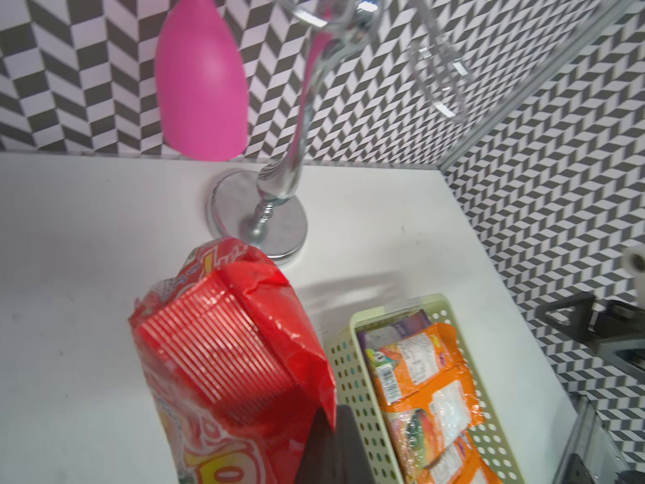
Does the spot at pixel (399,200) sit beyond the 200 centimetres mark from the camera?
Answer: no
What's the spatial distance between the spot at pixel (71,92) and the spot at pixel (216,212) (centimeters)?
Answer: 18.1 centimetres
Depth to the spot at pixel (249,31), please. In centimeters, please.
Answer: 31.8 centimetres
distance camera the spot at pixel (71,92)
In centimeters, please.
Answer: 28.6 centimetres
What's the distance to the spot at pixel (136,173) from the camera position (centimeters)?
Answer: 36.1 centimetres
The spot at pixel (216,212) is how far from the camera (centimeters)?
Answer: 36.7 centimetres
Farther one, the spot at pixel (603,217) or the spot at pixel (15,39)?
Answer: the spot at pixel (603,217)
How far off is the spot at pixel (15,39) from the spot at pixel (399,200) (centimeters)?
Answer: 63.7 centimetres
